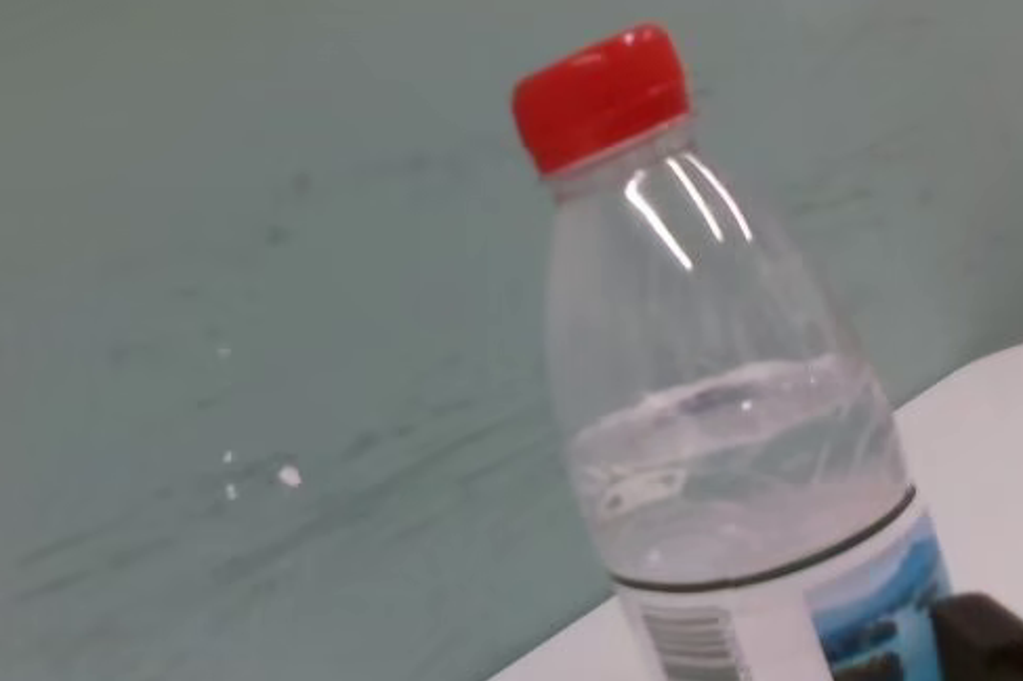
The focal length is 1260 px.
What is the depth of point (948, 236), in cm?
75.7
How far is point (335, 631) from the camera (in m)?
0.53
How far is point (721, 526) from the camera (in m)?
0.24
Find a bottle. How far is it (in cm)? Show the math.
Pixel: (750, 507)
Edge pixels: (574, 487), (875, 378)
Size in the image = √((875 - 574)² + (487 - 378)²) = 320 px
Real size ≈ 6.1 cm
Distance from the camera = focal length · real size / size in the image = 1260 · 6.1 / 320 = 24.0 cm
